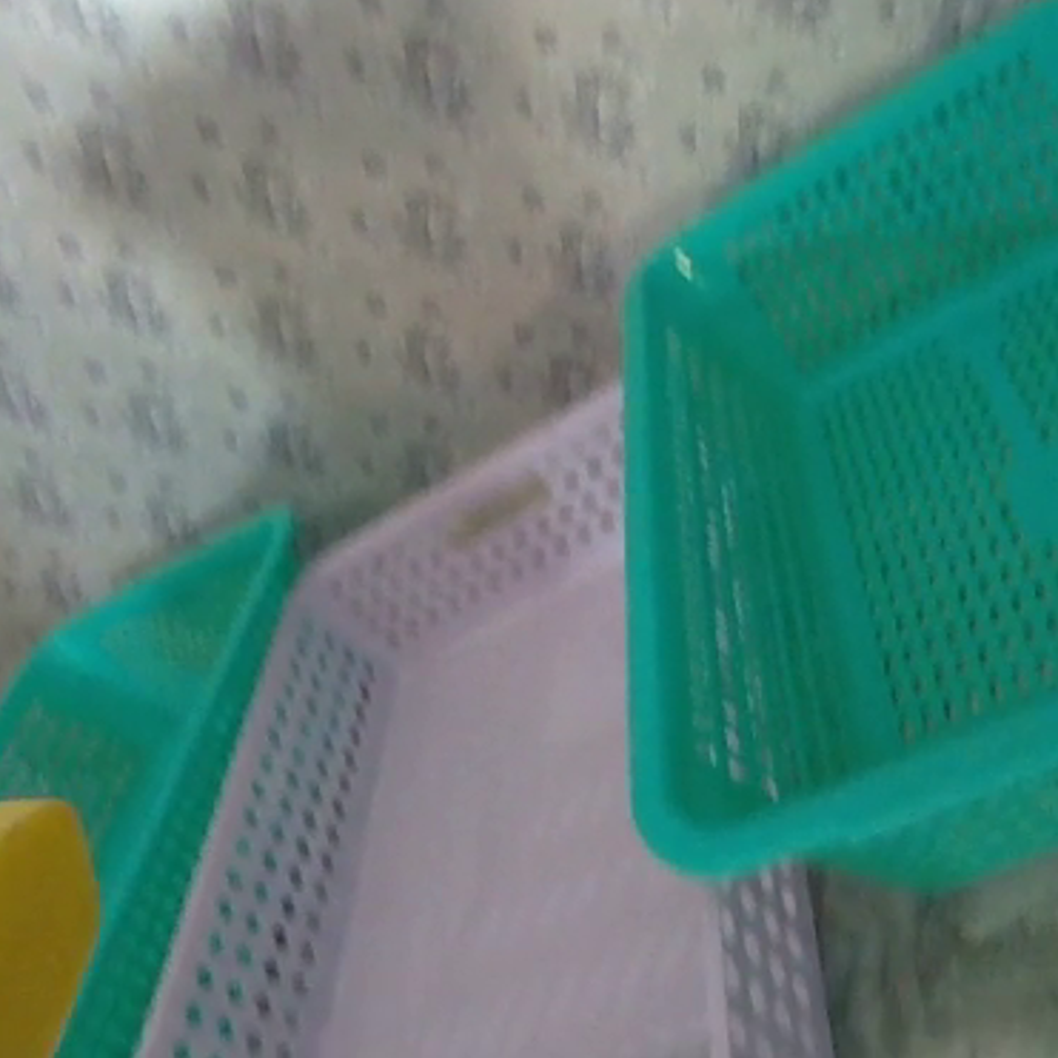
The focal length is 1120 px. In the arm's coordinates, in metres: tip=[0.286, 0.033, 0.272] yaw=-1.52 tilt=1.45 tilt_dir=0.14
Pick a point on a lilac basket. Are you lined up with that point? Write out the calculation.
Lilac basket: pixel (483, 825)
Spot straight below the gripper: below the picture
Offset right in the picture ≈ -0.260 m
Offset up in the picture ≈ 0.260 m
Picture right, in the arm's axes = (cos(yaw), sin(yaw)) = (cos(-1.52), sin(-1.52)) = (0.051, -0.999)
Picture up, in the arm's axes = (-sin(yaw), cos(yaw)) = (0.999, 0.051)
Move = offset right × picture right + offset up × picture up = -0.260 × (0.051, -0.999) + 0.260 × (0.999, 0.051) = (0.246, 0.273) m
Target = tip + move = (0.286, 0.033) + (0.246, 0.273) = (0.532, 0.306) m
Length of the move = √(0.246² + 0.273²) = 0.367 m
Lined up (within 0.02 m)? 0.367 ≥ 0.02, so no
